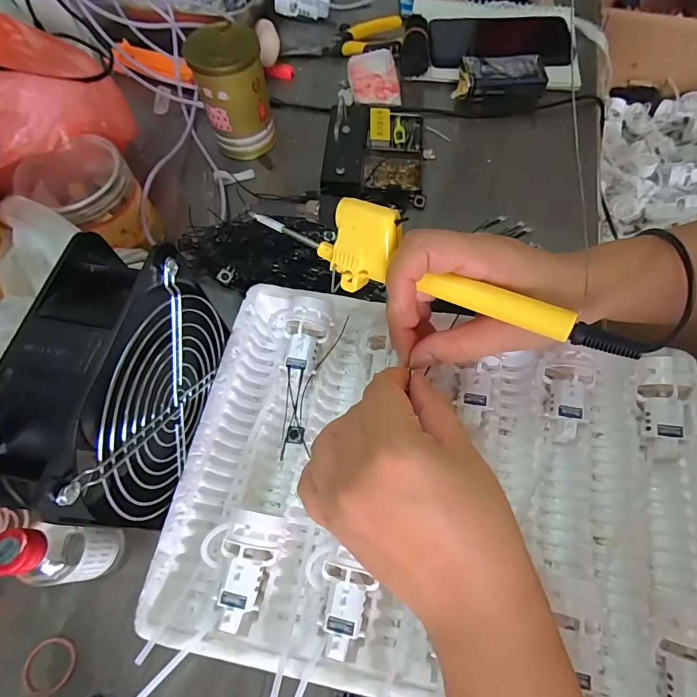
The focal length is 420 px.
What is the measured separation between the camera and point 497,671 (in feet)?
0.557

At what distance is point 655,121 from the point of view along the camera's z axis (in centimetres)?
77.5

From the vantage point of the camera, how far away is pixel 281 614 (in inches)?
10.88

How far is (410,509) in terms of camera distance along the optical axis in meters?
0.184

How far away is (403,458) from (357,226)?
0.132 meters

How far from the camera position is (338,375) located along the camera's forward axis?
34.7 centimetres

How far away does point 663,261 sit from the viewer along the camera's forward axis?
0.254 metres

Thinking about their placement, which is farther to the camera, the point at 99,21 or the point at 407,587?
the point at 99,21

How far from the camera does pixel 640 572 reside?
26.8 centimetres

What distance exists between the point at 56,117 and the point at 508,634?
1.478 feet

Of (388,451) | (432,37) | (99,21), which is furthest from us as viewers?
(432,37)

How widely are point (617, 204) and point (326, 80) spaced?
1.597 ft

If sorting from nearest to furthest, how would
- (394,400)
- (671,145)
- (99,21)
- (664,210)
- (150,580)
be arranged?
(394,400), (150,580), (99,21), (664,210), (671,145)

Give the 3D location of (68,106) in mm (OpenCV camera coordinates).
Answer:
(-225, -195, 339)

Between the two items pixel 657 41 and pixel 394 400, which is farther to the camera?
pixel 657 41

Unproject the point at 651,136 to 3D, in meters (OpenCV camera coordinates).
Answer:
(0.556, -0.389, 0.774)

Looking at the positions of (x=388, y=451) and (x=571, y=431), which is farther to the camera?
(x=571, y=431)

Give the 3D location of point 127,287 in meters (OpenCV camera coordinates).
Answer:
(-0.128, -0.035, 0.243)

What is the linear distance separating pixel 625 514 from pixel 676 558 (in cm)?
3.9

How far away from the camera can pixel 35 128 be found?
12.78 inches

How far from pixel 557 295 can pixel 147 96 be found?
0.509 m

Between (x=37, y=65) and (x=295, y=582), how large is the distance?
45.4 centimetres

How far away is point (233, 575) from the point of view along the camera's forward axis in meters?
0.250
